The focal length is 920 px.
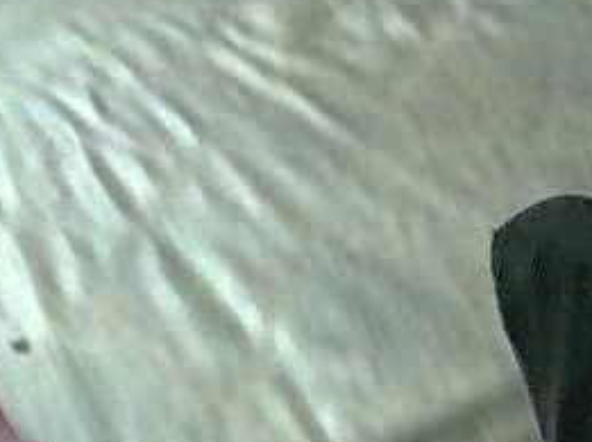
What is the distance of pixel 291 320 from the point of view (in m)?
0.418

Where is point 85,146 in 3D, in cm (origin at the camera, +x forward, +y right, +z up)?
(60.4, -14.1, 5.0)

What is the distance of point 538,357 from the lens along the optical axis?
0.334 feet

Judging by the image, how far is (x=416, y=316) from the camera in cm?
41.3

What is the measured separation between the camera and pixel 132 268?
1.535ft

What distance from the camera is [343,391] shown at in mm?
377

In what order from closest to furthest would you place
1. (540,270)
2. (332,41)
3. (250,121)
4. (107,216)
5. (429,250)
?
(540,270) < (429,250) < (107,216) < (250,121) < (332,41)

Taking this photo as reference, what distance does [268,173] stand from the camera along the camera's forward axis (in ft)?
1.768

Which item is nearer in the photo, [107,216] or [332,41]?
[107,216]

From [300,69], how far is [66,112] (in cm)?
17.3

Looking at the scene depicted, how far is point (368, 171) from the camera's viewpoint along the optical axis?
1.733 ft

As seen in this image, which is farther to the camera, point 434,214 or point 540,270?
point 434,214

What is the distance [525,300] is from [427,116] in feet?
1.591

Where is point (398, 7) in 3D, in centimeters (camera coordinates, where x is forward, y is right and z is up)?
(76.2, 8.1, 17.3)

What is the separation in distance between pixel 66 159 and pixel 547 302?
0.521 metres

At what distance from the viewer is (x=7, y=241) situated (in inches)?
19.82

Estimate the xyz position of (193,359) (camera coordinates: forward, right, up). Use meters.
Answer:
(0.401, -0.045, -0.060)

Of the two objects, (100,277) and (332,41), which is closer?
(100,277)

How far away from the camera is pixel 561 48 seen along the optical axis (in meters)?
0.647

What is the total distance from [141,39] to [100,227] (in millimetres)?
308

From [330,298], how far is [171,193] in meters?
0.142

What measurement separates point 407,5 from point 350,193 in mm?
304

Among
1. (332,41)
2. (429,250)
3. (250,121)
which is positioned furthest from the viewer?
(332,41)
